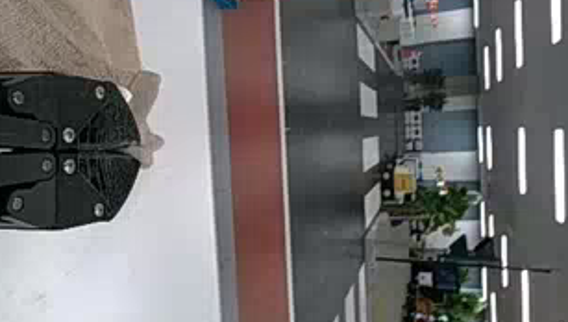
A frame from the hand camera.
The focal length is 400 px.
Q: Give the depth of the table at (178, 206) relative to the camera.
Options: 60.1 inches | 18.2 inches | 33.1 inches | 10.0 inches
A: 18.2 inches
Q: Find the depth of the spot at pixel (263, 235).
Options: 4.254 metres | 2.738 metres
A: 2.738 metres
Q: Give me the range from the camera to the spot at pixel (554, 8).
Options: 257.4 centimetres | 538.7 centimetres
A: 538.7 centimetres
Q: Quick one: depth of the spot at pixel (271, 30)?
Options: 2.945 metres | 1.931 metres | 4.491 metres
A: 2.945 metres
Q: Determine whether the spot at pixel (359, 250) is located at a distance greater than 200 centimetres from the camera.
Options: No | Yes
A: Yes
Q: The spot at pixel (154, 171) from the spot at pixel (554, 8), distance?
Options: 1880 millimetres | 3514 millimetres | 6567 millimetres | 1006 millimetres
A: 6567 millimetres
